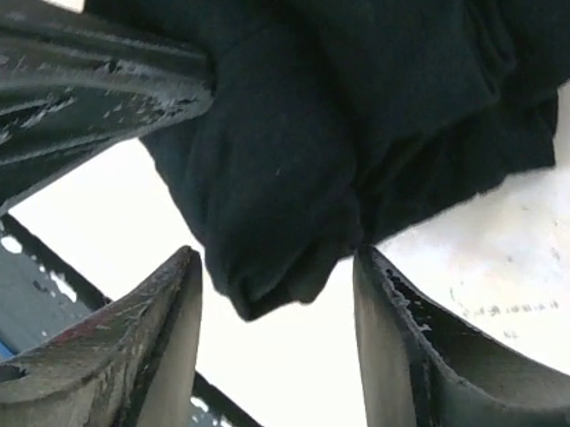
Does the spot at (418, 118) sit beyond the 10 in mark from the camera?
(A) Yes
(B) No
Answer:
B
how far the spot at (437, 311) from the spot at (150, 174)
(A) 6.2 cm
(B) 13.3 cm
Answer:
B
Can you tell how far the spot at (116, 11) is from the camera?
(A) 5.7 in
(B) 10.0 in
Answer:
A
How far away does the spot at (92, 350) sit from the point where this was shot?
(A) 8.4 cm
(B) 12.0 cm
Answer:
A
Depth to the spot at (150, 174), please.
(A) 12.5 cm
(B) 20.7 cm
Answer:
B
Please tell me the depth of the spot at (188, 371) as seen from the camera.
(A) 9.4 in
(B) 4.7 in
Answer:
B
